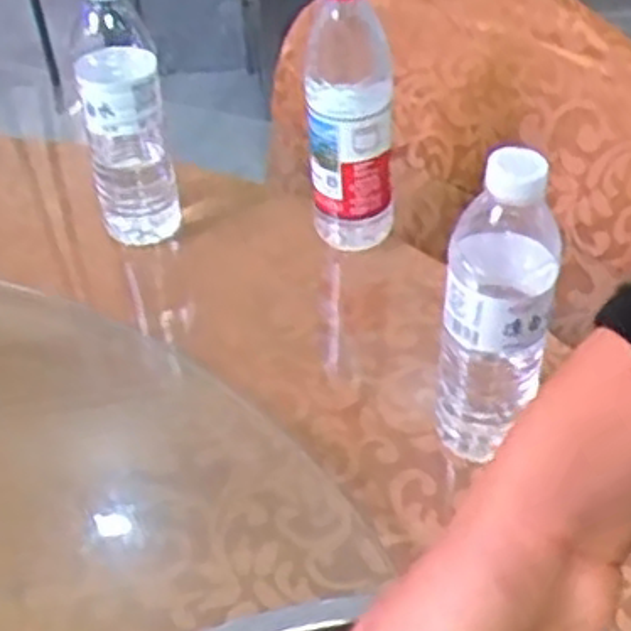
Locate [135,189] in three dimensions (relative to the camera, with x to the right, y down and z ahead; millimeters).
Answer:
(-144, -101, 800)

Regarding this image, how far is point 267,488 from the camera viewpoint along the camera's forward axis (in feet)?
2.04

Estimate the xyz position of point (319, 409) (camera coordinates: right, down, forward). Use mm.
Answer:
(3, 65, 674)

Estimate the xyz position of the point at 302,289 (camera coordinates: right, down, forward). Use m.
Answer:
(-0.010, -0.021, 0.791)

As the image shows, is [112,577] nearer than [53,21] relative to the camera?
Yes

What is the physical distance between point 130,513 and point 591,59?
0.48 m

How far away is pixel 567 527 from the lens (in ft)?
1.05

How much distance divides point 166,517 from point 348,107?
0.31 metres

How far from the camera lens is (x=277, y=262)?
2.681 ft

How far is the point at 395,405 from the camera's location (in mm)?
679

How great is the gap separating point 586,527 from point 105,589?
344mm

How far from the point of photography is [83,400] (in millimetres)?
683

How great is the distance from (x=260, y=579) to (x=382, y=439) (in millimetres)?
136

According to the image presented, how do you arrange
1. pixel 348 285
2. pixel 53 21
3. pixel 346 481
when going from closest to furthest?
pixel 346 481, pixel 348 285, pixel 53 21

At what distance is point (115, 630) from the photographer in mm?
554

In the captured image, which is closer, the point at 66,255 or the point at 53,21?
the point at 66,255

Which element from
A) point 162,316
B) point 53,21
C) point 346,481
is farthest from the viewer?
point 53,21

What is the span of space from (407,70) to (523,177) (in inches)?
13.35

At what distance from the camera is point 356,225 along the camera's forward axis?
0.77 m

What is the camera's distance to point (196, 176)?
850 millimetres

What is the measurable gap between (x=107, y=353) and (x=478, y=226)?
0.30 meters

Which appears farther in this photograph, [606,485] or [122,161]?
[122,161]

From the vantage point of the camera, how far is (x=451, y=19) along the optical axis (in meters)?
0.78
